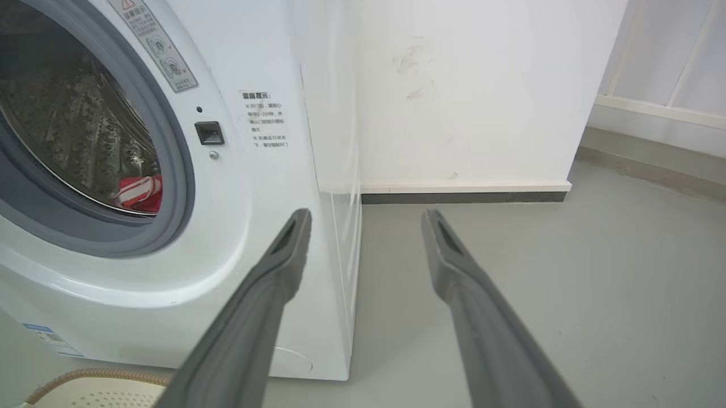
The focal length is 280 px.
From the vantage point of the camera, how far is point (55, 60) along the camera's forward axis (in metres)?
0.482

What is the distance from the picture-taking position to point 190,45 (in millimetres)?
223

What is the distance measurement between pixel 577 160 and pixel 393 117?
907 millimetres

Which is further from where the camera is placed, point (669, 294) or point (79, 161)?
point (669, 294)

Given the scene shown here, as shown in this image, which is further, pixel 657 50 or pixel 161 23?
pixel 657 50

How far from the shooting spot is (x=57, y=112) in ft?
1.651

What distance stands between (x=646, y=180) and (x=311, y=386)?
135.8cm

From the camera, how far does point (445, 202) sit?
97.3 cm

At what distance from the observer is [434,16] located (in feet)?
2.293

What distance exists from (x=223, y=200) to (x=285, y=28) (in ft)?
0.638

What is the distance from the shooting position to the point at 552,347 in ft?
1.755

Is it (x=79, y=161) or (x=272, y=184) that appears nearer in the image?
(x=272, y=184)

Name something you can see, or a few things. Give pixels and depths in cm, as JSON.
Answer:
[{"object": "dark skirting strip", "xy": [465, 198], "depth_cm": 96.1}]

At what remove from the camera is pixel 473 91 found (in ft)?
2.581

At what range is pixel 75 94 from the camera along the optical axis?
0.543 m

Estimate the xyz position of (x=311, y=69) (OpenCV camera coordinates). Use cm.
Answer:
(-4.5, -11.6, 24.6)

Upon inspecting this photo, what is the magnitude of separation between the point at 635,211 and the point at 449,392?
2.905 feet

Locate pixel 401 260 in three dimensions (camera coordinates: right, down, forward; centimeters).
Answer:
(10.9, 16.3, 77.1)
